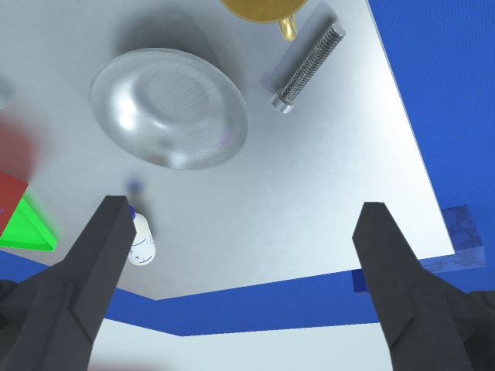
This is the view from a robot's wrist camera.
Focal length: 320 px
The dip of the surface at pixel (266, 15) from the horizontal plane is 88°.
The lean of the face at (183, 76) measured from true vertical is 89°.
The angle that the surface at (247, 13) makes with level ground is 87°.
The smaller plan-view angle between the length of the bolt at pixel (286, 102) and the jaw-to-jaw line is 65°.
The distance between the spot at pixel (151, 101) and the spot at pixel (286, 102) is 15.6 centimetres.
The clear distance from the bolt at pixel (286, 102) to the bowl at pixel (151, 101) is 3.1 centimetres.
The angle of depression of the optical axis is 34°.
